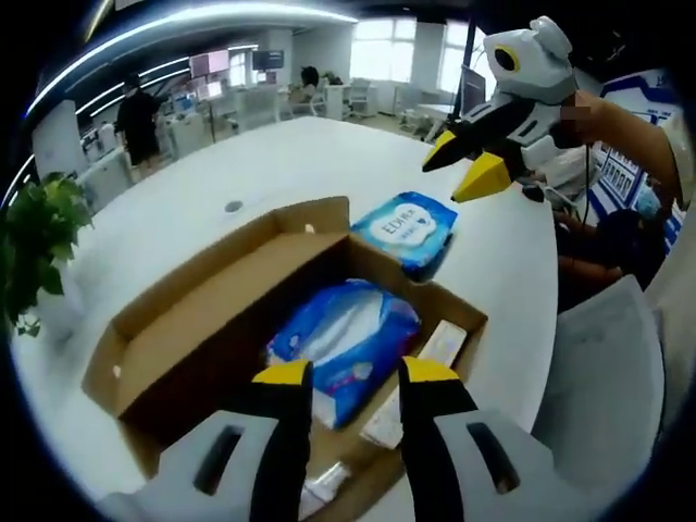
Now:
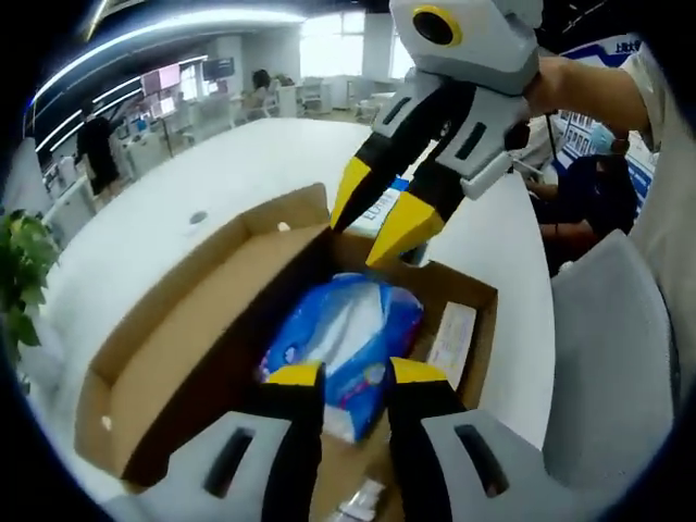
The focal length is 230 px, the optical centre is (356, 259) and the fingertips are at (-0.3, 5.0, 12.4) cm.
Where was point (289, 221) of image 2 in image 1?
[315, 224]
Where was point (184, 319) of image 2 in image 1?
[207, 295]
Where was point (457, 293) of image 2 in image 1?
[451, 313]
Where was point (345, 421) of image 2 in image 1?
[329, 407]
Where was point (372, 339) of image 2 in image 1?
[365, 341]
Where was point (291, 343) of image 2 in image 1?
[297, 331]
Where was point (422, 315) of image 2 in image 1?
[419, 328]
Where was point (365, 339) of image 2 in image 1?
[360, 340]
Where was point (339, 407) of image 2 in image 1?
[327, 393]
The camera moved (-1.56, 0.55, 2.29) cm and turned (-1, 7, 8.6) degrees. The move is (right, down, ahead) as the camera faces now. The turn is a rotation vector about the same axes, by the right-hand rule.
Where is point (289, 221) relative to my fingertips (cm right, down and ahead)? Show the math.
Match in image 1: (315, 224)
Lens distortion: small
Without the rotation = (315, 224) rotated by (1, -7, -8.6) degrees = (280, 228)
Shift in x = 280 − 289 = -9 px, too small to triangulate
Depth by eye ≈ 23.4 cm
Right of the camera ≈ -7.0 cm
Down from the camera ≈ -4.0 cm
From the fingertips = (right, down, depth) − fingertips = (-7.0, -4.0, 23.4) − (-0.3, 5.0, 12.4) = (-6.7, -9.0, 11.0) cm
If I closed now, would that point be between the fingertips? no
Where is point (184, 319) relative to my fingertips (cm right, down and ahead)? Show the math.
Match in image 1: (207, 295)
Lens distortion: too large to triangulate
Depth by eye ≈ 16.8 cm
Right of the camera ≈ -16.3 cm
Down from the camera ≈ 5.7 cm
From the fingertips = (right, down, depth) − fingertips = (-16.3, 5.7, 16.8) − (-0.3, 5.0, 12.4) = (-16.0, 0.7, 4.4) cm
If I closed now, would that point be between the fingertips? no
